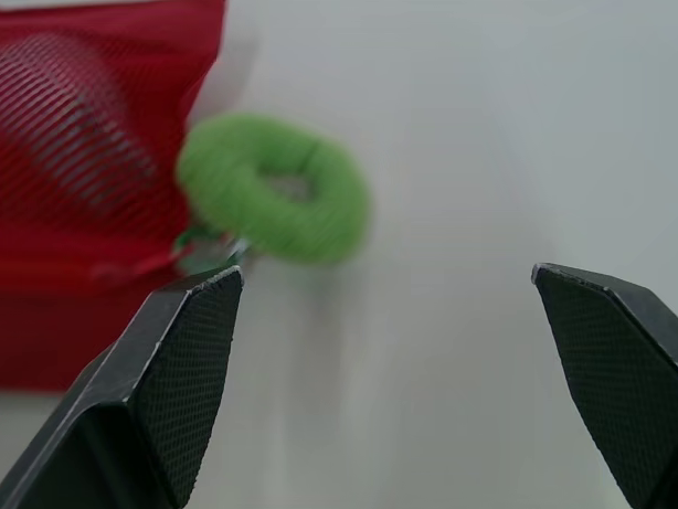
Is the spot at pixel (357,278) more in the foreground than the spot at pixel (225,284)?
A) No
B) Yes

A)

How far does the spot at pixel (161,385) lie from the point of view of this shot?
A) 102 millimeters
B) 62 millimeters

B)

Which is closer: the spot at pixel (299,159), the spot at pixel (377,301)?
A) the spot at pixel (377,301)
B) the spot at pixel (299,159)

A)

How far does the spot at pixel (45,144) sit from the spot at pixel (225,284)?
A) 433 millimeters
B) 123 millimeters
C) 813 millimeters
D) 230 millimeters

B)

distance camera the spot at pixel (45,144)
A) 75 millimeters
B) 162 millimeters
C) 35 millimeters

B)

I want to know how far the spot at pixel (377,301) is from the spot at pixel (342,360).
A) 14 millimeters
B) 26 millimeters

B)

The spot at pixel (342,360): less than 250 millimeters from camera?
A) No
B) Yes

B)

